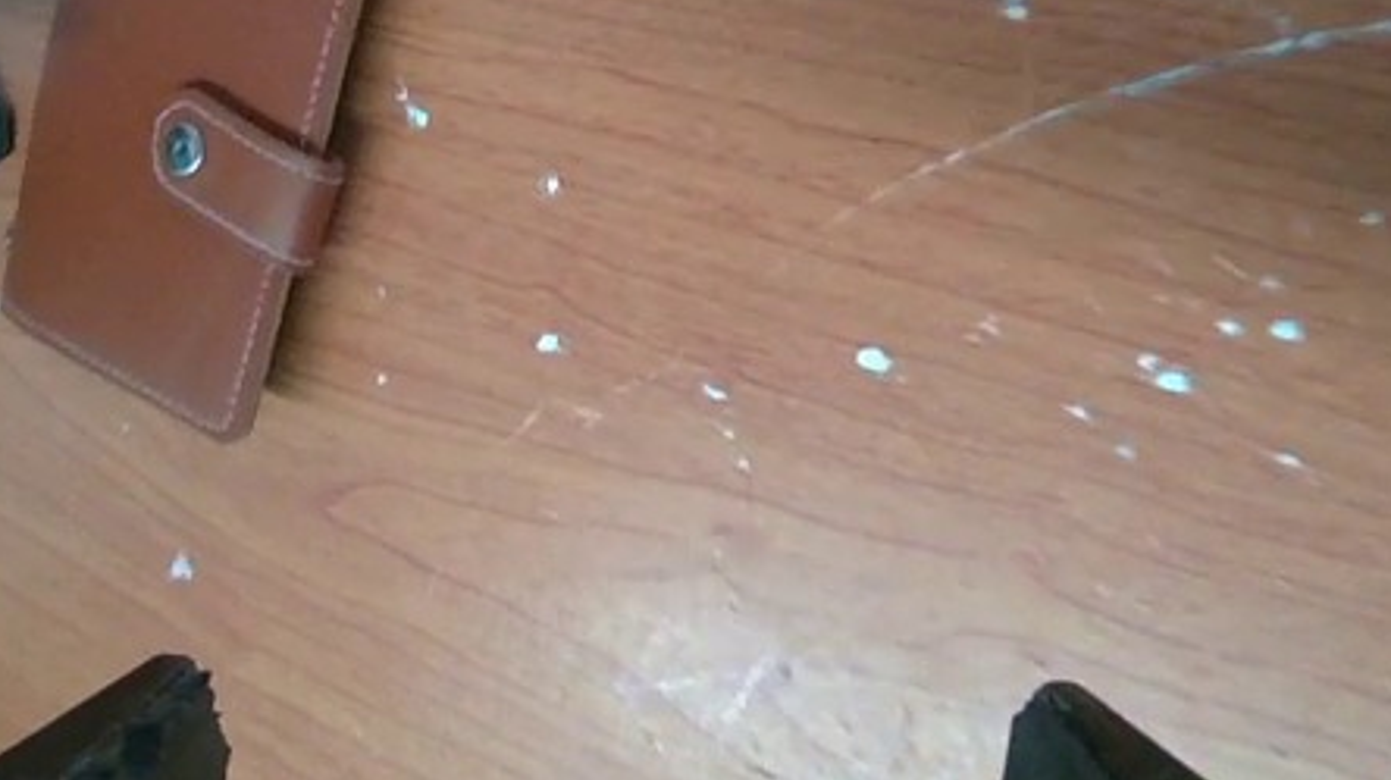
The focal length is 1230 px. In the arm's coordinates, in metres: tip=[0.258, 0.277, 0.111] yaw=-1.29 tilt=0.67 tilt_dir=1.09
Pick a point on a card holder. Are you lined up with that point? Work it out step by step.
Card holder: pixel (180, 176)
Where the gripper would land if it went straight down: (962, 500)
Error right in the picture ≈ -0.137 m
Error up in the picture ≈ 0.052 m
Picture right, in the arm's axes = (cos(yaw), sin(yaw)) = (cos(-1.29), sin(-1.29)) = (0.277, -0.961)
Picture up, in the arm's axes = (-sin(yaw), cos(yaw)) = (0.961, 0.277)
Move = error right × picture right + error up × picture up = -0.137 × (0.277, -0.961) + 0.052 × (0.961, 0.277) = (0.012, 0.146) m
Target = tip + move = (0.258, 0.277) + (0.012, 0.146) = (0.270, 0.423) m
Length of the move = √(0.012² + 0.146²) = 0.146 m
Lined up (within 0.02 m)? 0.146 ≥ 0.02, so no
